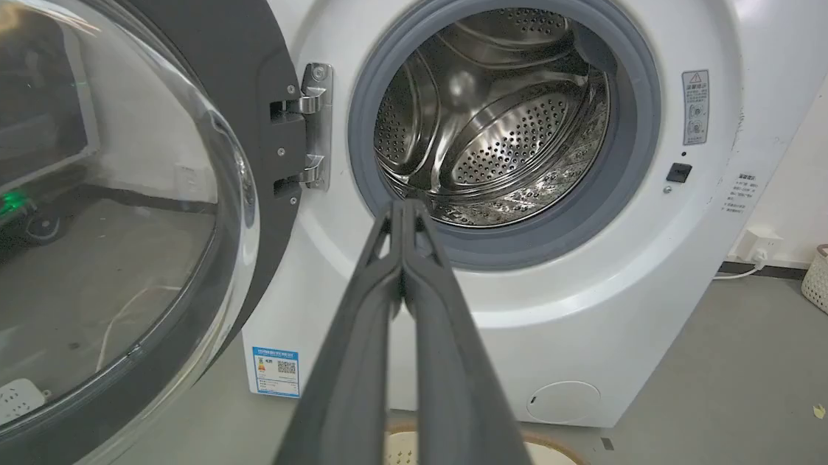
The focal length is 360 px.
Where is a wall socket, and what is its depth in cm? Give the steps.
Pixel: (759, 239)
Opposite edges: (750, 261), (767, 227)
Size in the image = sqrt((767 - 750)^2 + (261 - 227)^2) = 38 px
Real size: about 11.3 cm
Depth = focal length * real size / size in the image = 360 * 11.3 / 38 = 107.1 cm
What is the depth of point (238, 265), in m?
0.32
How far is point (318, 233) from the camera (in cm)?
44.0
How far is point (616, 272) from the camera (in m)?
0.46
